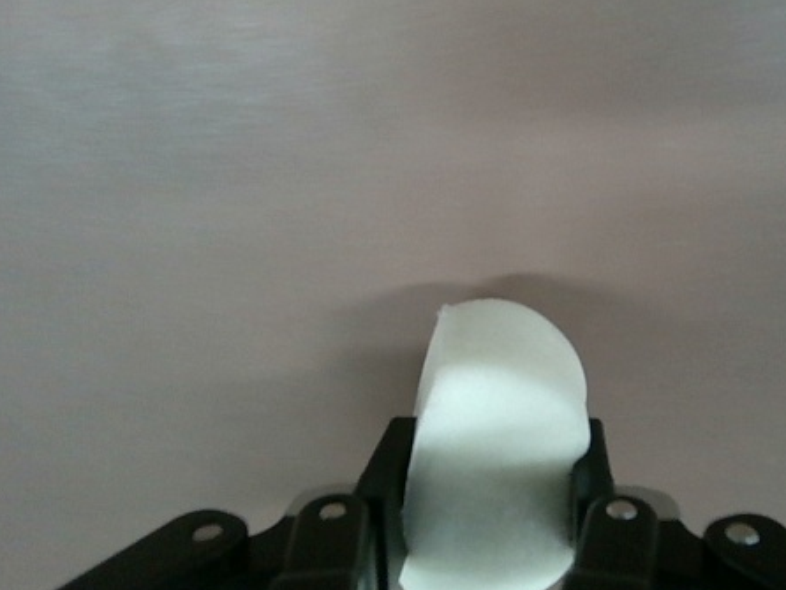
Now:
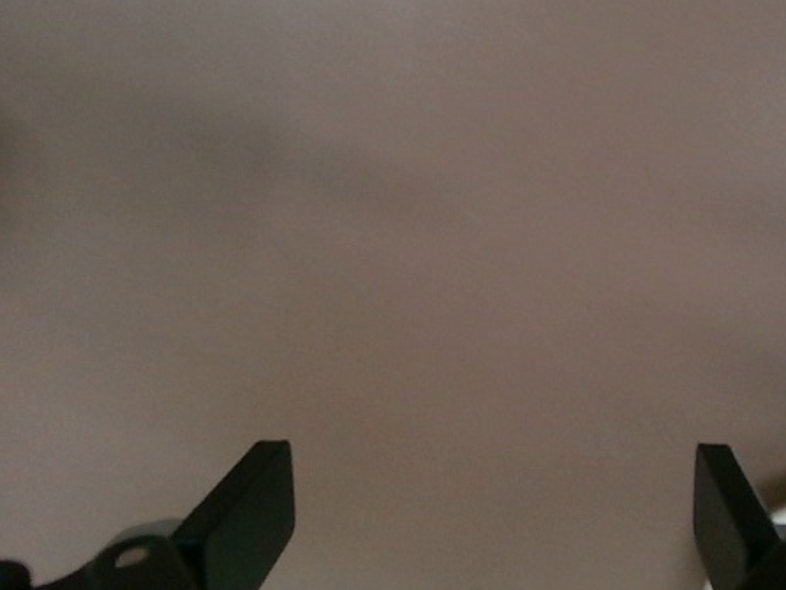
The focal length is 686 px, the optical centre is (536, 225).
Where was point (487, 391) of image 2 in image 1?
out of view
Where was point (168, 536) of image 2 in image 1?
on the gripper
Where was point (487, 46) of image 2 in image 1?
[539, 259]
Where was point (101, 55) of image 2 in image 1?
out of view
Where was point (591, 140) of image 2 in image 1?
out of view
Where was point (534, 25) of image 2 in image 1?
[629, 172]
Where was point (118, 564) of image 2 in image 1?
on the gripper
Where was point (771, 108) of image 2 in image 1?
out of view
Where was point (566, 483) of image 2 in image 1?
out of view
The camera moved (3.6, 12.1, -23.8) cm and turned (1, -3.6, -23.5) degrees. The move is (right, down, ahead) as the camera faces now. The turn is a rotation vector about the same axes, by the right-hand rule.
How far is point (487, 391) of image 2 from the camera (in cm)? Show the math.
Same point in image 1: out of view, so can't triangulate
Estimated depth ~ 45.8 cm
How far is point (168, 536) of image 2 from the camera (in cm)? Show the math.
Same point in image 1: it moves with the camera, so can't triangulate
Estimated depth ~ 11.4 cm
